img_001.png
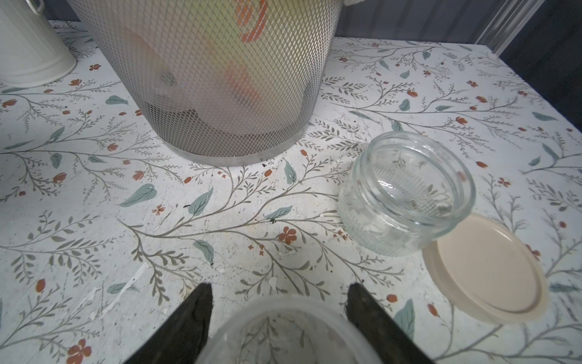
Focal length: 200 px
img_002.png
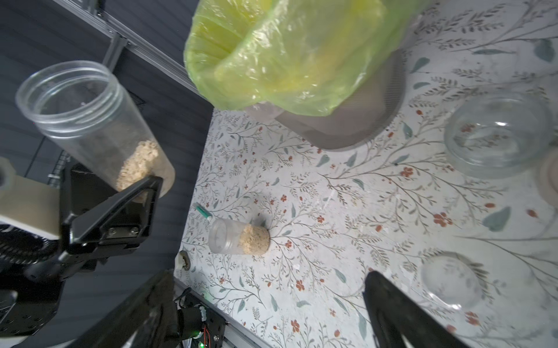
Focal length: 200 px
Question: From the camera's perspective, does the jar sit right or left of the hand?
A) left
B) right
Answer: A)

